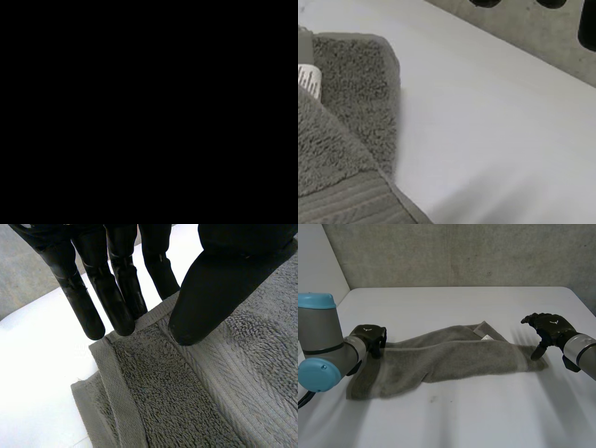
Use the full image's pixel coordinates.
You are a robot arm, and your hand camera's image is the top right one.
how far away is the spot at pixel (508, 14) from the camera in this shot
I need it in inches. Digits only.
26
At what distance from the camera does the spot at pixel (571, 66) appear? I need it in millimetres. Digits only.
634
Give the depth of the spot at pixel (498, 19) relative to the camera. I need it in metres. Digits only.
0.68
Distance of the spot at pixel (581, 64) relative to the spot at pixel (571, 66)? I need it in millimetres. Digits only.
14
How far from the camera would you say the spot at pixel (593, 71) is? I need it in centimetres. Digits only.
62
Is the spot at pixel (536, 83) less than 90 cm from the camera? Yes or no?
Yes.
